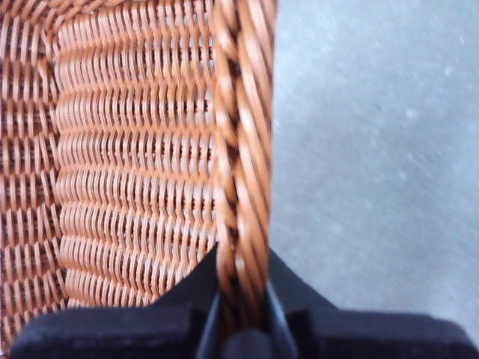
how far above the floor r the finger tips I'd estimate 268 millimetres.
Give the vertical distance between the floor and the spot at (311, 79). It's 0 millimetres up.
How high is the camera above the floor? It's 400 millimetres up.
